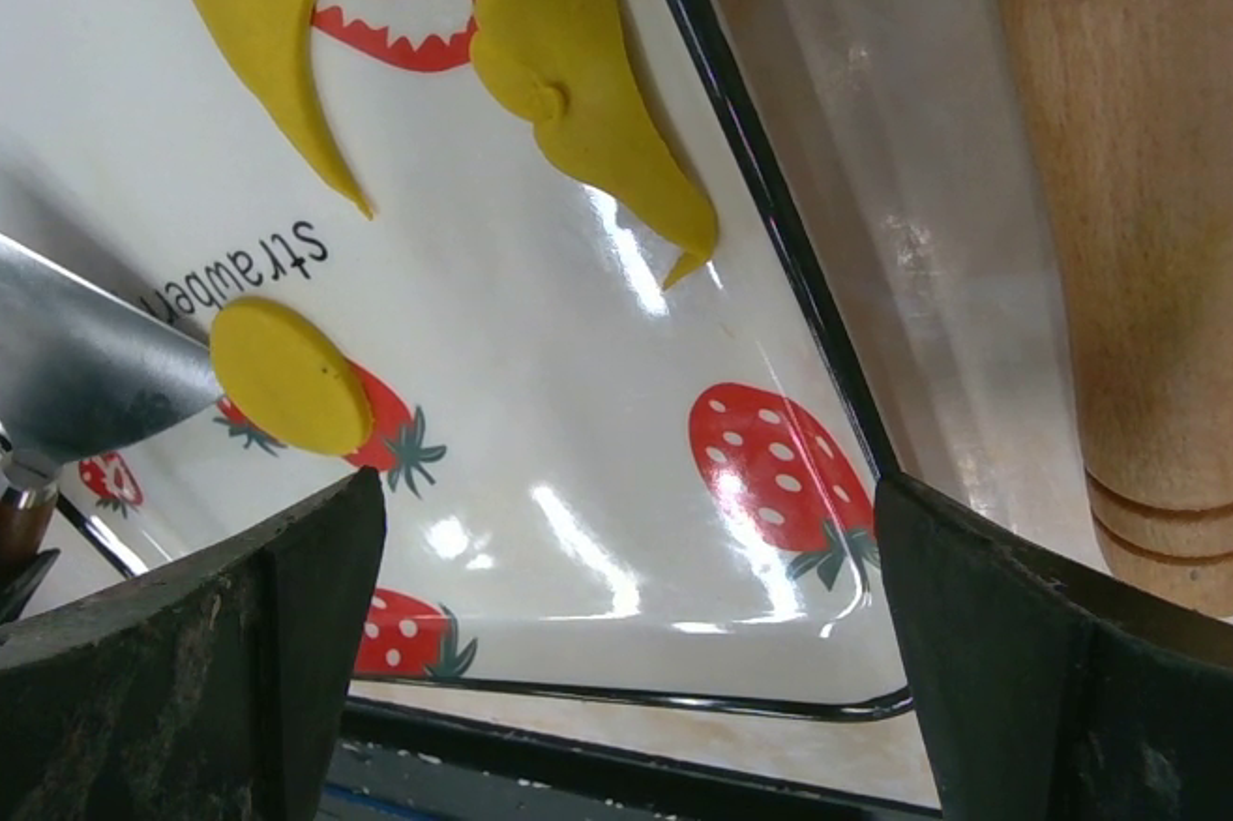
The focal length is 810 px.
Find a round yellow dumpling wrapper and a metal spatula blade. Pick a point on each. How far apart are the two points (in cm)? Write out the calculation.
Round yellow dumpling wrapper: at (283, 370), depth ≈ 23.4 cm
Metal spatula blade: at (96, 375), depth ≈ 26.1 cm
Difference in the image plane ≈ 7.5 cm
Depth difference = 26.1 - 23.4 = 2.7 cm
Straight-line distance = √(difference in the image plane² + depth difference²) = √(7.5² + 2.7²) = 8.0 cm
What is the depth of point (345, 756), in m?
0.44
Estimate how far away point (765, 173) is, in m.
0.13
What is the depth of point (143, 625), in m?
0.08
